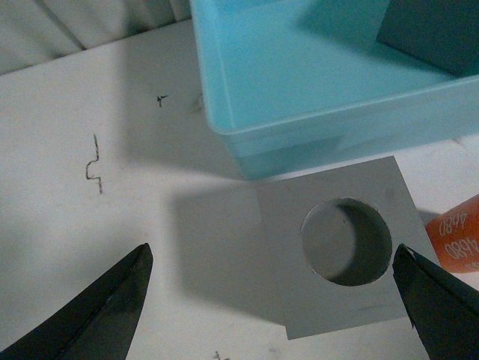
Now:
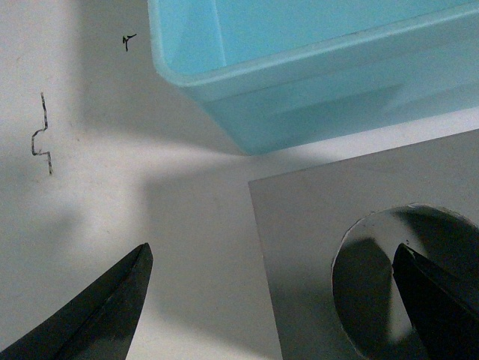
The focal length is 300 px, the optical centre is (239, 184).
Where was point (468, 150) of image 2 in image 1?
[370, 169]
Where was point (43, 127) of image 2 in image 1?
[95, 159]
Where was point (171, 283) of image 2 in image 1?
[193, 269]
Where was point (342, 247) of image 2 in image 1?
[306, 220]
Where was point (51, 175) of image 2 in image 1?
[101, 193]
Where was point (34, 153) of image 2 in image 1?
[87, 177]
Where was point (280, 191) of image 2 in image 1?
[273, 191]
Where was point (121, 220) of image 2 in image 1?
[155, 226]
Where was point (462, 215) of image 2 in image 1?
[367, 202]
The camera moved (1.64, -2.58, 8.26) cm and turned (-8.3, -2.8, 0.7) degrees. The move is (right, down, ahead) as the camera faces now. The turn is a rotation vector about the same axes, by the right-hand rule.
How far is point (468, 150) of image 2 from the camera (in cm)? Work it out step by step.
In image 1: (370, 169)
Lens distortion: small
Corrected for the turn = (370, 169) rotated by (8.3, 2.8, -0.7) degrees = (390, 122)
Parallax in x = 390 − 468 = -78 px
Pixels from centre = 390 − 239 = 151 px
Depth = (focal length × move right − pixels from centre × move ahead) ÷ parallax = (300 × 1.64 − 151 × 8.26) ÷ (-78) = (492 − 1247.26) ÷ (-78) = -755.26 ÷ (-78) = 9.7 cm
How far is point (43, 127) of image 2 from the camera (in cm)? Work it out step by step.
In image 1: (95, 159)
Lens distortion: small
Corrected for the turn = (95, 159) rotated by (8.3, 2.8, -0.7) degrees = (109, 117)
Parallax in x = 109 − 43 = 66 px
Pixels from centre = 109 − 239 = -130 px
Depth = (focal length × move right − pixels from centre × move ahead) ÷ parallax = (300 × 1.64 − (-130) × 8.26) ÷ 66 = (492 − (-1073.8)) ÷ 66 = 1565.8 ÷ 66 = 23.7 cm
